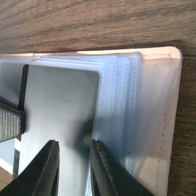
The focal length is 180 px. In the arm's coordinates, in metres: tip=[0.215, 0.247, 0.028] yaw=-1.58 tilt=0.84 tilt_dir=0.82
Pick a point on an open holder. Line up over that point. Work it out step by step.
Open holder: pixel (164, 114)
Spot straight below the gripper: (82, 148)
Error right in the image ≈ 0.043 m
Error up in the image ≈ 0.020 m
Image right, in the arm's axes = (cos(yaw), sin(yaw)) = (cos(-1.58), sin(-1.58)) = (-0.009, -1.000)
Image up, in the arm's axes = (-sin(yaw), cos(yaw)) = (1.000, -0.009)
Move = error right · image right + error up · image up = 0.043 · (-0.009, -1.000) + 0.020 · (1.000, -0.009) = (0.020, -0.043) m
Target = tip + move = (0.215, 0.247) + (0.020, -0.043) = (0.235, 0.204) m
Length of the move = √(0.020² + (-0.043)²) = 0.047 m
Lined up to begin with (within 0.02 m)? 0.047 ≥ 0.02, so no
